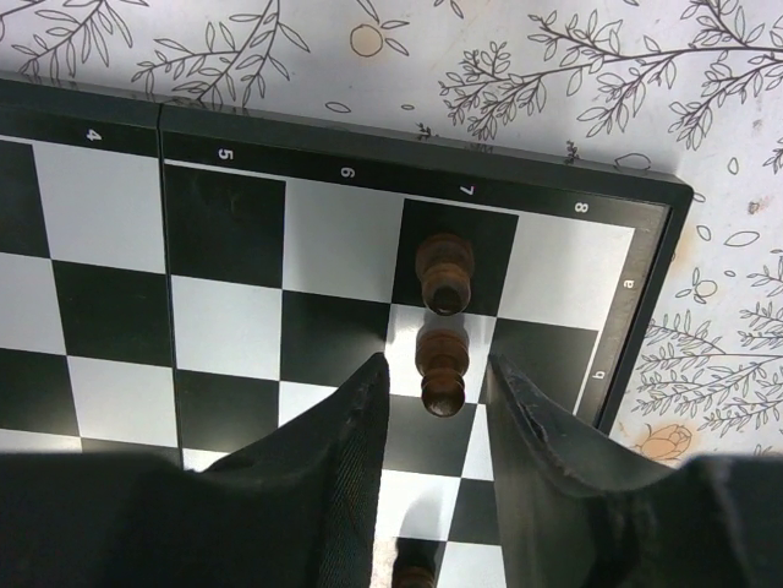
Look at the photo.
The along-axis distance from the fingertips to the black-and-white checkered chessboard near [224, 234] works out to 2.5 cm.
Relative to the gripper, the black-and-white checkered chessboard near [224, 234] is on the left.
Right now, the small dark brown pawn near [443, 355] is 0.3 cm from the gripper tips.
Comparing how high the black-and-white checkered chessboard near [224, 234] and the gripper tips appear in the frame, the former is higher.
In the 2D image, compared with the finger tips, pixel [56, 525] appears lower.
